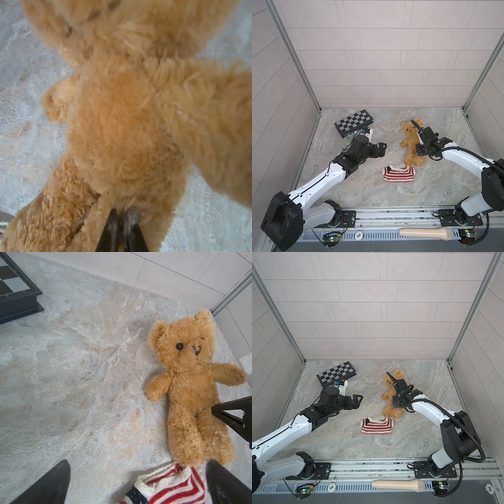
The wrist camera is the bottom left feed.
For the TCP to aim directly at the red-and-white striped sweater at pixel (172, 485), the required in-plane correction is 2.7 inches right and 7.5 inches down.
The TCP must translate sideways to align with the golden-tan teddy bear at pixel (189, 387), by 4.6 inches right.
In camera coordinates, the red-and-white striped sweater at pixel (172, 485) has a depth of 10.5 inches.
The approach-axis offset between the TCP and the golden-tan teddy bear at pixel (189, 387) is 8.3 inches.
